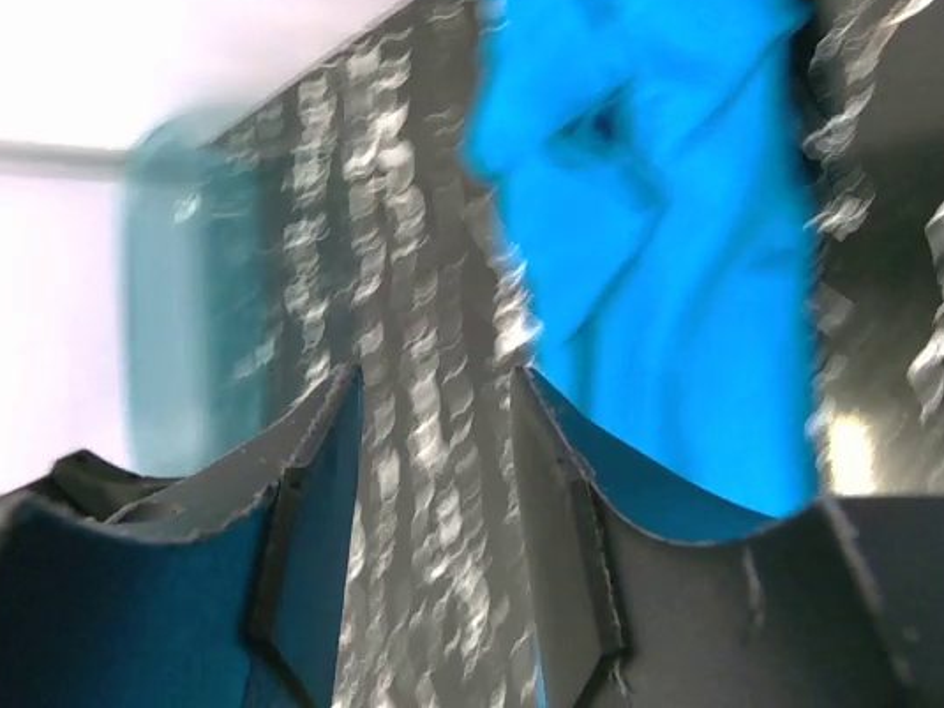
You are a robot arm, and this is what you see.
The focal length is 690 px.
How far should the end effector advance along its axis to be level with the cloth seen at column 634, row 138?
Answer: About 17.5 centimetres along the axis.
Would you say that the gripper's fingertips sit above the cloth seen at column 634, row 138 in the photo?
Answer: No.
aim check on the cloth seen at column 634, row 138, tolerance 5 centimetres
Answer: no
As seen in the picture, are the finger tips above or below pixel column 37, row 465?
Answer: In the picture, the finger tips are above pixel column 37, row 465.
